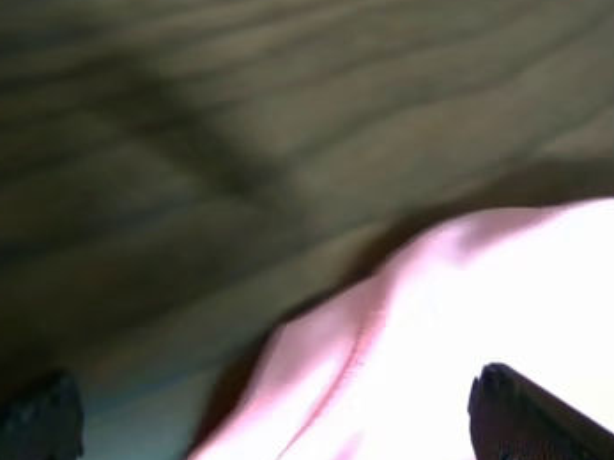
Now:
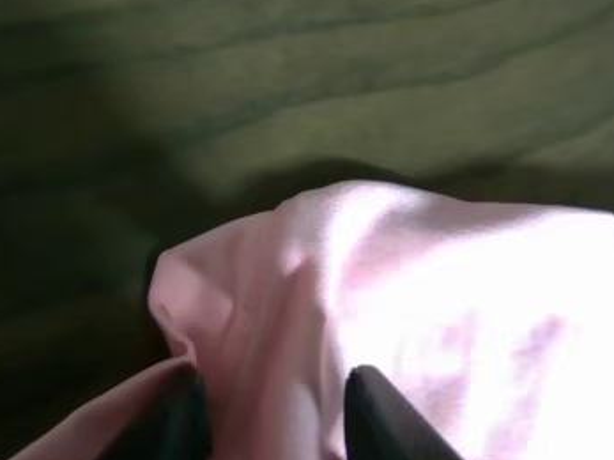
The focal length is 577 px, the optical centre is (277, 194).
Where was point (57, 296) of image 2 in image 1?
[231, 280]
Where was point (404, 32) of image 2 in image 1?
[449, 54]
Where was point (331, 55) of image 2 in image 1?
[400, 78]
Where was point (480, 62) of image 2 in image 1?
[505, 73]
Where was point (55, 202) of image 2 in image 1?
[226, 209]
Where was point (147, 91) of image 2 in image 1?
[279, 119]
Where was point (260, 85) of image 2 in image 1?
[353, 107]
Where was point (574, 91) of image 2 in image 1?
[575, 89]
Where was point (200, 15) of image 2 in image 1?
[310, 55]
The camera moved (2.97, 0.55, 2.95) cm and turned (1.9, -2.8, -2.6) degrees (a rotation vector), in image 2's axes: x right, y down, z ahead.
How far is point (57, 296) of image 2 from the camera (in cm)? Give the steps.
Match in image 1: (231, 280)
Lens distortion: small
Without the rotation = (231, 280) rotated by (-1.9, 2.8, 2.6) degrees = (255, 298)
Parallax in x = 255 - 57 = 198 px
Pixels from centre = 255 - 277 = -22 px
Depth = (focal length · move right - pixels from centre · move ahead) / parallax = (577 · 2.97 - (-22) · 2.95) / 198 = (1713.69 - (-64.9)) / 198 = 1778.59 / 198 = 9.0 cm
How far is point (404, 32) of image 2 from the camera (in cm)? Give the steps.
Match in image 1: (449, 54)
Lens distortion: small
Without the rotation = (449, 54) rotated by (-1.9, 2.8, 2.6) degrees = (485, 81)
Parallax in x = 485 - 404 = 81 px
Pixels from centre = 485 - 277 = 208 px
Depth = (focal length · move right - pixels from centre · move ahead) / parallax = (577 · 2.97 - 208 · 2.95) / 81 = (1713.69 - 613.6) / 81 = 1100.09 / 81 = 13.6 cm
